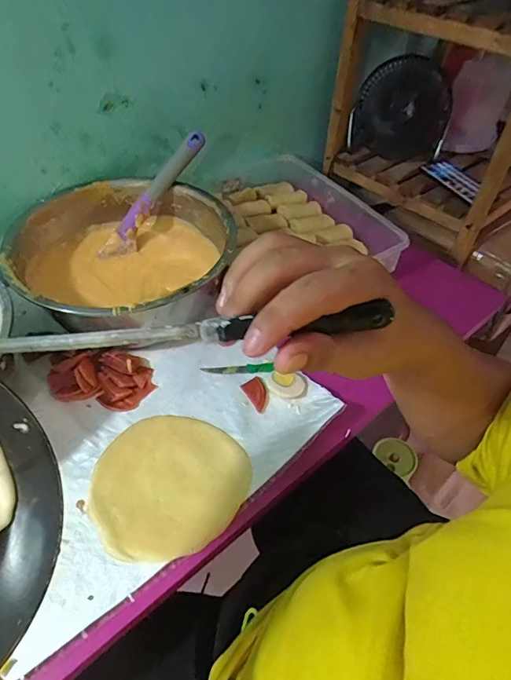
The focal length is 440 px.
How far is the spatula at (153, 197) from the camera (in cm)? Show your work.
Endpoints: (201, 133), (113, 256)
Physical span ≈ 23.8 cm
Apparent span = √((201 - 113)² + (256 - 133)²) = 151 px
Distance from the camera = focal length × physical span / apparent span = 440 × 23.8 / 151 = 69.4 cm
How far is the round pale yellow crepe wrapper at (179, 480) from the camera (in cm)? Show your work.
Endpoints: (89, 488), (250, 488)
Physical span ≈ 18.1 cm
Apparent span = 250 - 89 = 161 px
Distance from the camera = focal length × physical span / apparent span = 440 × 18.1 / 161 = 49.5 cm
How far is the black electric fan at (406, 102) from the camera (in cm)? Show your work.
Endpoints: (400, 55), (399, 162)
Physical span ≈ 21.7 cm
Apparent span = √((400 - 399)² + (162 - 55)²) = 107 px
Distance from the camera = focal length × physical span / apparent span = 440 × 21.7 / 107 = 89.2 cm
